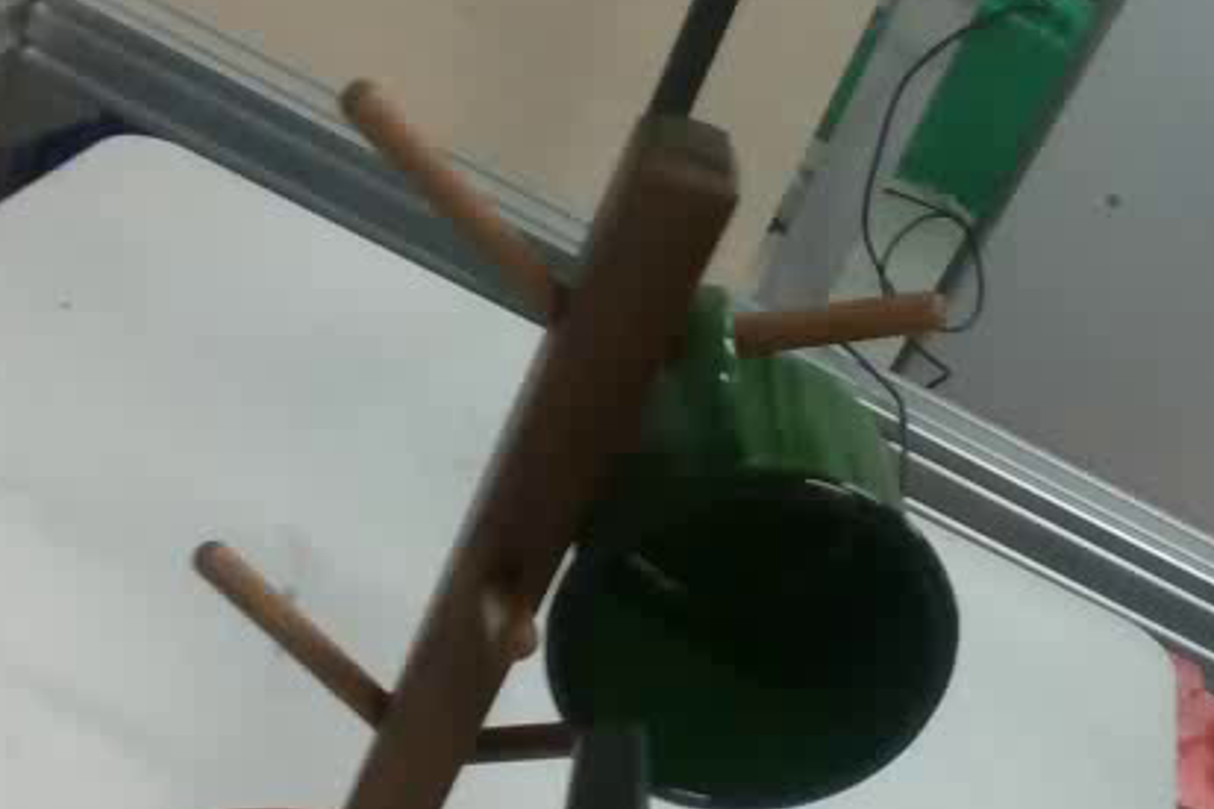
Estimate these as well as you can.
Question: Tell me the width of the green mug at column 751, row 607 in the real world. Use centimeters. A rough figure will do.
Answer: 8 centimeters

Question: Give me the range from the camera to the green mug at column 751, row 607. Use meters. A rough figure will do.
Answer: 0.46 meters

